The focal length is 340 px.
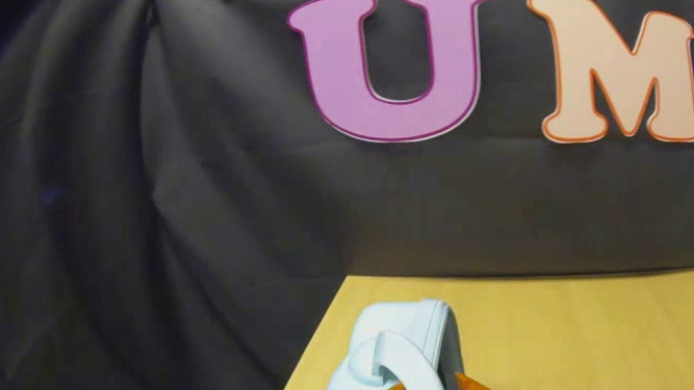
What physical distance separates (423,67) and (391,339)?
0.460m

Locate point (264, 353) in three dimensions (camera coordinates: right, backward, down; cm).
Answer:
(-25.2, -80.4, 47.1)

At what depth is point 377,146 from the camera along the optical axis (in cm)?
55.4

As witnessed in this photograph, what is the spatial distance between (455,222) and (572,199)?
8.66 inches

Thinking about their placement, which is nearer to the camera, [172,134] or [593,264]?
[593,264]

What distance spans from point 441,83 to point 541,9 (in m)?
0.210

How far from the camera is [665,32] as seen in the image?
0.945 ft

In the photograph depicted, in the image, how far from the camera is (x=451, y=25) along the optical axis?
42.2cm

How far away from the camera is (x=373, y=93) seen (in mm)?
510

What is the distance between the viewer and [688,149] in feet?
1.147

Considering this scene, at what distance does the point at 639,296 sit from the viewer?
1.368ft

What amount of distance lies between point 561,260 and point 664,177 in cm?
28.3

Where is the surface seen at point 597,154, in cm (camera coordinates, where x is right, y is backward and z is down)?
(39.8, -42.8, -9.1)

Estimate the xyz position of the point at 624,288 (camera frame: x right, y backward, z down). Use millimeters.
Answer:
(529, -453, 197)

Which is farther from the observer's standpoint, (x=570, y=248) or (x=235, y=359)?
(x=235, y=359)

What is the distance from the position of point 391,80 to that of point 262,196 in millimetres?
362

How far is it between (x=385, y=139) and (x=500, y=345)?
428mm

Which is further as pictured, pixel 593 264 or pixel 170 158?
pixel 170 158

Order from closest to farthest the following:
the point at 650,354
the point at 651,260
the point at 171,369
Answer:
the point at 650,354
the point at 651,260
the point at 171,369

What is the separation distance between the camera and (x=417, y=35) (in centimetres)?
44.8

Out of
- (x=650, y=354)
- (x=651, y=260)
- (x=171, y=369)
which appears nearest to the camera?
(x=650, y=354)

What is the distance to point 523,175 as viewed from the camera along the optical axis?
49.1cm

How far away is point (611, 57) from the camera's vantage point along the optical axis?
0.353 meters
